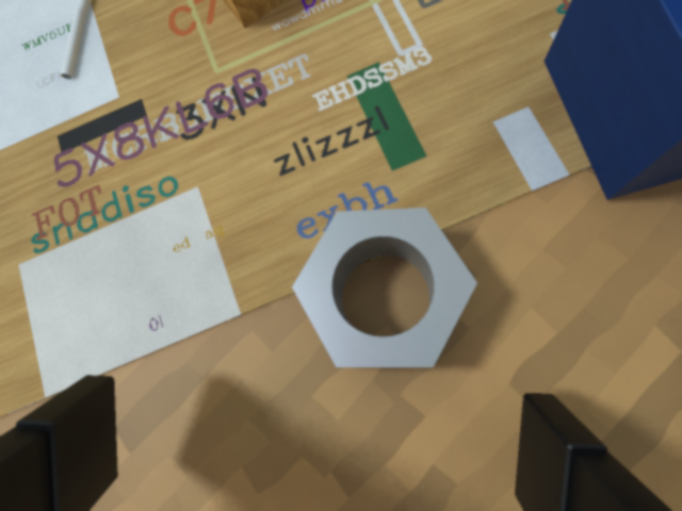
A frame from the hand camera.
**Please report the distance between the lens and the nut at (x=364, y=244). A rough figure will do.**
Roughly 12 cm.

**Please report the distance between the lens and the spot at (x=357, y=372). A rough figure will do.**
Roughly 13 cm.

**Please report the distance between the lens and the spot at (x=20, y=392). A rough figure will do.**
Roughly 14 cm.

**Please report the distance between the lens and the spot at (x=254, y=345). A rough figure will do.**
Roughly 13 cm.

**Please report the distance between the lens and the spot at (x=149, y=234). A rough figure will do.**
Roughly 14 cm.

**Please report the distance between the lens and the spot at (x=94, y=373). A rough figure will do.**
Roughly 13 cm.

